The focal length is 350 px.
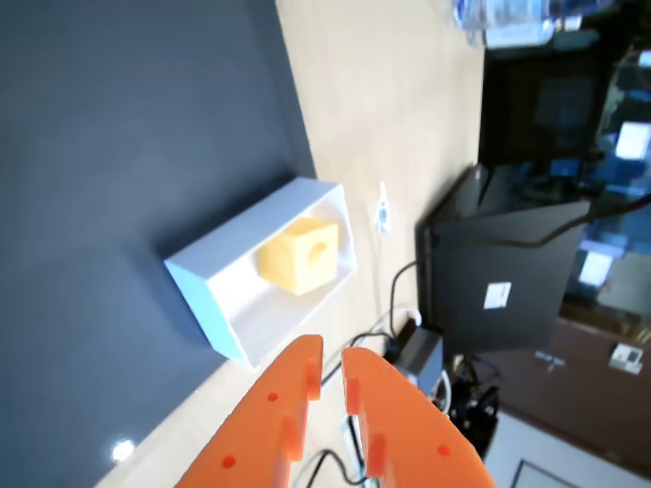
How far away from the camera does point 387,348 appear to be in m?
0.502

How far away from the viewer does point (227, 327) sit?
213 millimetres

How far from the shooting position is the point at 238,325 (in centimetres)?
25.3

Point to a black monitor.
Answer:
[497, 280]
